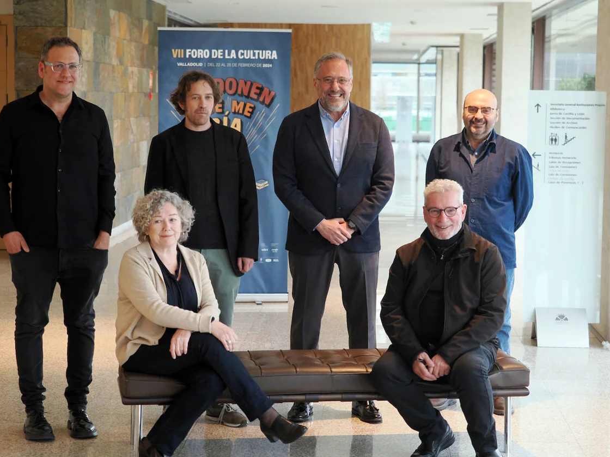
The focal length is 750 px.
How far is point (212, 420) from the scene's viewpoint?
387 cm

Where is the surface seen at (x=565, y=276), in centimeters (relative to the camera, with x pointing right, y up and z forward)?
(192, -36, 557)

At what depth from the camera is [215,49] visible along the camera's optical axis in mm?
5941

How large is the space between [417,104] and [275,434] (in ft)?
110

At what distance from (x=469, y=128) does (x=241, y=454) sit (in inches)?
81.8

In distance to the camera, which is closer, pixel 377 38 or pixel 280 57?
pixel 280 57

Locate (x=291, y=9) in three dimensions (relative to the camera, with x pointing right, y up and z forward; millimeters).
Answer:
(-239, 3770, 12929)

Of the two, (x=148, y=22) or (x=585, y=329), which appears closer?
(x=585, y=329)

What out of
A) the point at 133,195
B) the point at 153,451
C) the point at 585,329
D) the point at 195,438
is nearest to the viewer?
the point at 153,451

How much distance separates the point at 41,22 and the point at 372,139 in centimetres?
539

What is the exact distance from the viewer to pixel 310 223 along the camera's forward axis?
12.4 feet

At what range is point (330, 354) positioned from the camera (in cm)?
359

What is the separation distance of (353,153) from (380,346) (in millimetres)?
1921

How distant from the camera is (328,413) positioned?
4.01 meters

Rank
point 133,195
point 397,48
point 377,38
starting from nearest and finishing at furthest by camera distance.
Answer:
1. point 133,195
2. point 377,38
3. point 397,48

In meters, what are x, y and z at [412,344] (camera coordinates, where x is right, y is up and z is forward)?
(0.47, -0.51, 3.30)

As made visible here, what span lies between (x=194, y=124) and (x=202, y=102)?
0.13 metres

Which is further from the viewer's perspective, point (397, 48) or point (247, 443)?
point (397, 48)

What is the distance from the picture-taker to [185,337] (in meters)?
3.18

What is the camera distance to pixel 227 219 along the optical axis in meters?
3.80

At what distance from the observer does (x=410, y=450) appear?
3.57 m

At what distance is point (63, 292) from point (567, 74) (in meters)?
9.71

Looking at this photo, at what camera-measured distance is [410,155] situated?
85.1ft
